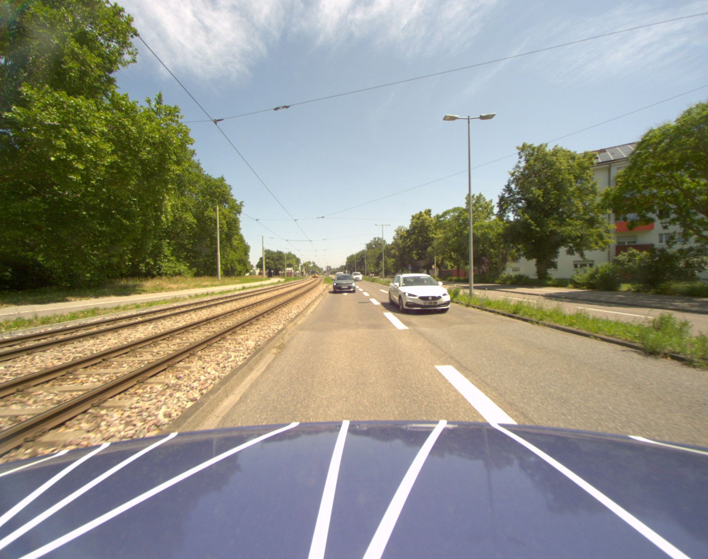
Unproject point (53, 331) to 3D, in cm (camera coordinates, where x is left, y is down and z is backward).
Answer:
(864, 149, -798)

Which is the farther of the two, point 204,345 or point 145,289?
point 145,289

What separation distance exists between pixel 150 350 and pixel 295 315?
5122mm

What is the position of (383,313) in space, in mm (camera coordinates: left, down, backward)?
(-1022, 1192, -10196)

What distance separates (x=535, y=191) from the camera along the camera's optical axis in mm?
24394

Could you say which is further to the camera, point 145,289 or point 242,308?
point 145,289

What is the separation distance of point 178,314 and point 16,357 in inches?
240

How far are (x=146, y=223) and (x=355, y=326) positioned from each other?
24.2 meters

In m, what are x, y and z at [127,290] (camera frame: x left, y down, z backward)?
(15.27, 0.72, -18.85)

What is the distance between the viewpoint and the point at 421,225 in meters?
69.3

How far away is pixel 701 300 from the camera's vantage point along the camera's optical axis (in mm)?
11715

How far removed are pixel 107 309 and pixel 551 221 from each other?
30.3 meters

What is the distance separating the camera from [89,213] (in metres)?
15.8

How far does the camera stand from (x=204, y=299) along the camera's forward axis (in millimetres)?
16915

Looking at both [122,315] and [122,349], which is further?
[122,315]

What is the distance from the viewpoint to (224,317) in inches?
399

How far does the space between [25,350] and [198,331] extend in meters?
3.45

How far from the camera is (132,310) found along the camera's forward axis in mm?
11402

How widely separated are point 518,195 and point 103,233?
32820 millimetres

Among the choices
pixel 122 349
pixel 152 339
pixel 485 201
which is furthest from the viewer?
pixel 485 201

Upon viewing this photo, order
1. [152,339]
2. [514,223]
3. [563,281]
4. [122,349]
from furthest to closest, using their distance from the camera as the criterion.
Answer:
[514,223], [563,281], [152,339], [122,349]

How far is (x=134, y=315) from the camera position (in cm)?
1114

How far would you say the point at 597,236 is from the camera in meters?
25.0
